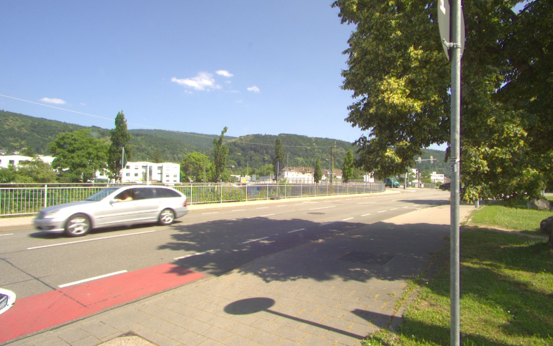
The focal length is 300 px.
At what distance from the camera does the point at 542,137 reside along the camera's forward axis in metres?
6.19

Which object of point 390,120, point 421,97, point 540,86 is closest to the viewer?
point 421,97

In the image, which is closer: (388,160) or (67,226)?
(388,160)

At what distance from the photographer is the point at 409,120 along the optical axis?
401cm

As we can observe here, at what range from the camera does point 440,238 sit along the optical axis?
23.7 ft

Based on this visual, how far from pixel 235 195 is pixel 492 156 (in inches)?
739

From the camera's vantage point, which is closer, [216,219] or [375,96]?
[375,96]

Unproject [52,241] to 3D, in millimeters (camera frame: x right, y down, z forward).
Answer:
(-5576, 1632, 7336)

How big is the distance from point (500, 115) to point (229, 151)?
20.0m

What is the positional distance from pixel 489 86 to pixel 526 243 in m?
4.30

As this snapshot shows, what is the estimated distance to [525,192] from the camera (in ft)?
11.4

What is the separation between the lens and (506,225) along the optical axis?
371 inches

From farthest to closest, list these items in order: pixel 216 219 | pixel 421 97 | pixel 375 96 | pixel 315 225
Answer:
pixel 216 219 > pixel 315 225 > pixel 375 96 > pixel 421 97

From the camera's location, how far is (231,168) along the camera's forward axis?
148ft

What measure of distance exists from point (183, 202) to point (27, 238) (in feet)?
14.6

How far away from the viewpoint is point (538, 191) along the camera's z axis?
333 centimetres

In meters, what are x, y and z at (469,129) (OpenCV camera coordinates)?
(2.81, -0.60, 4.30)

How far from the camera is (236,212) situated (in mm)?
15246

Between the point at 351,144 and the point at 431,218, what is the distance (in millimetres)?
8734

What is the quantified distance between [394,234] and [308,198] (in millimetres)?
18794

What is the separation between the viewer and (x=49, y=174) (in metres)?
72.4

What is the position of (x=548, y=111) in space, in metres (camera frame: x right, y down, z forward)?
(4.36, -0.95, 4.75)
